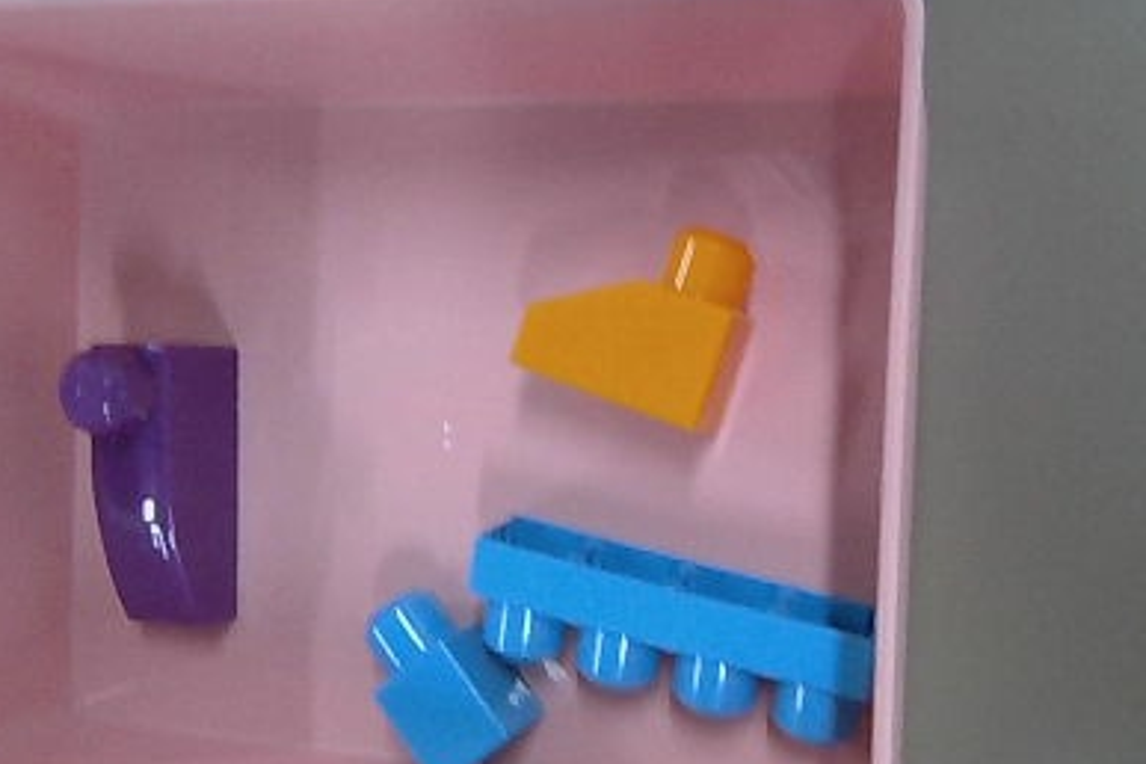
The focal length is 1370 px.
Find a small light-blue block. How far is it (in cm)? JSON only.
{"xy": [454, 703], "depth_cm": 42.9}
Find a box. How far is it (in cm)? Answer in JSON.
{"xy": [330, 176], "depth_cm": 46.7}
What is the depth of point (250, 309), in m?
0.477
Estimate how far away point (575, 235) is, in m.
0.445
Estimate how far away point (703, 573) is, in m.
0.431
